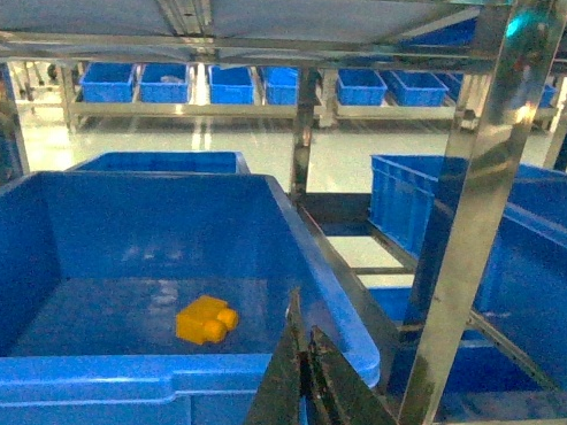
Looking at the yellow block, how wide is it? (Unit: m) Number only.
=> 0.066
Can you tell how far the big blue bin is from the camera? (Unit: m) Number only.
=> 0.235
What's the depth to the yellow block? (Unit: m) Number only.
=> 0.556
